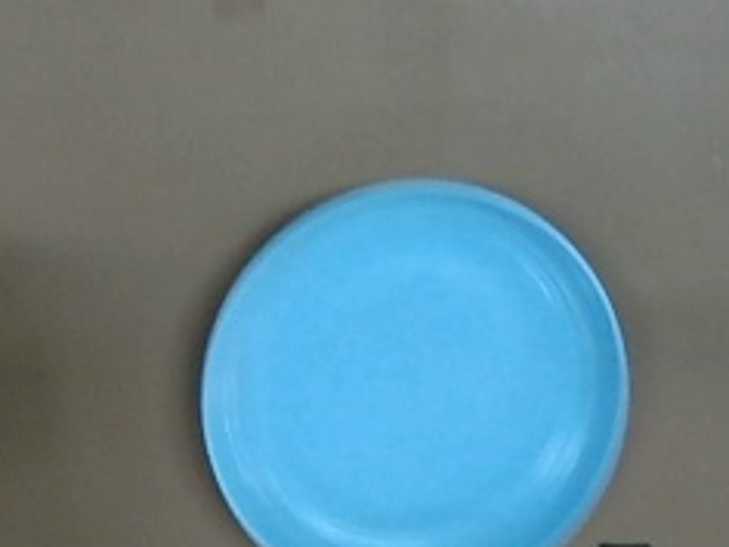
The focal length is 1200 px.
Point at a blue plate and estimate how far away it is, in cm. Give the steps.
Position in the image: (415, 360)
Endpoints: (205, 394), (625, 394)
Size in pixels = 625 - 205 = 420 px
Real size ≈ 19.7 cm
Distance = focal length × real size / size in pixels = 1200 × 19.7 / 420 = 56.3 cm
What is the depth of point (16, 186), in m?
0.546
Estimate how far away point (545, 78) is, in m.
0.574
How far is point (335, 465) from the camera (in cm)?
56.5
